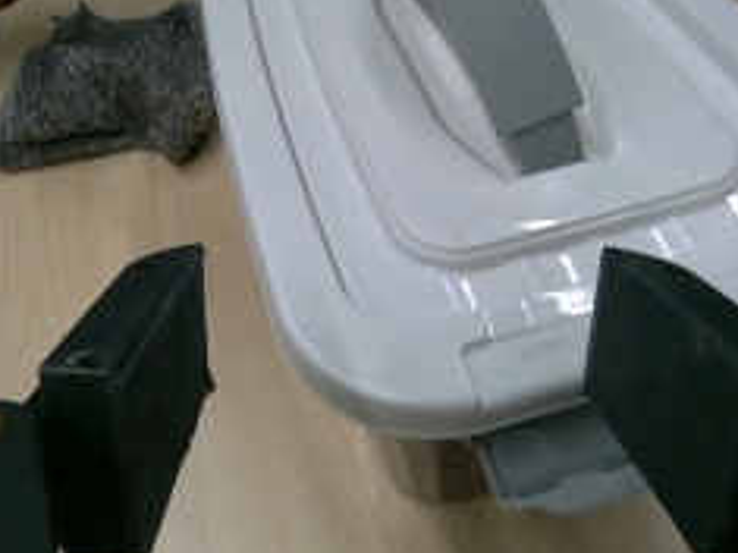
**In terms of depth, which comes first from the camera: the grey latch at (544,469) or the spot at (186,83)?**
grey latch at (544,469)

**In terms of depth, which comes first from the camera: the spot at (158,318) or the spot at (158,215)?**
spot at (158,318)

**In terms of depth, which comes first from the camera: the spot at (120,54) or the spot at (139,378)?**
spot at (139,378)

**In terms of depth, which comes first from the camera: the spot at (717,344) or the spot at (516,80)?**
spot at (717,344)

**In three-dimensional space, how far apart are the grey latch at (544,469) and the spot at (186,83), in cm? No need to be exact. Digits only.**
32

